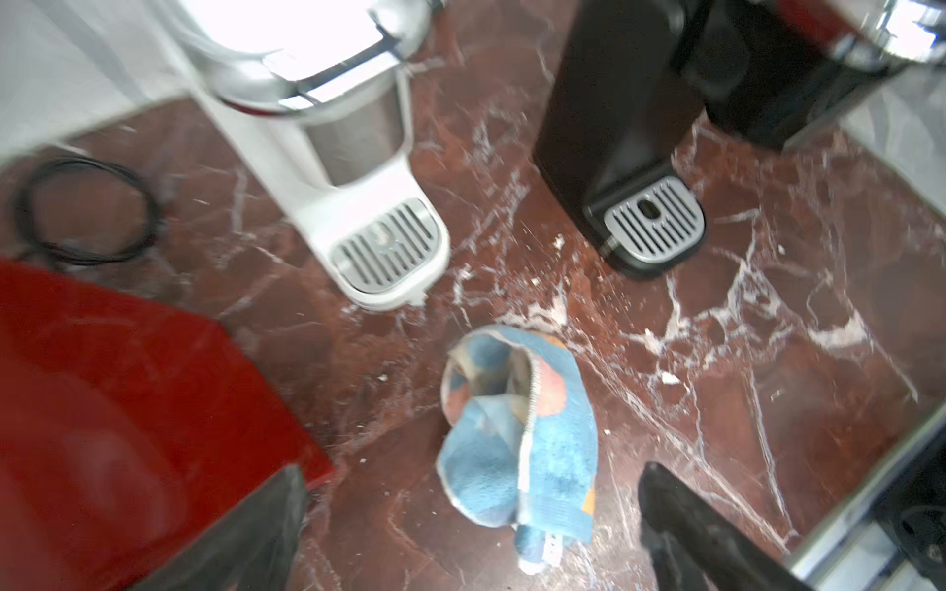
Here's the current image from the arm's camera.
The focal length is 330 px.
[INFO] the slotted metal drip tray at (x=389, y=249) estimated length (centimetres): 10
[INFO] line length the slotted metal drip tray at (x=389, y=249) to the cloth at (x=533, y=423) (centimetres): 20
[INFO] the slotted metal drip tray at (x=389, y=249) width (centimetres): 7
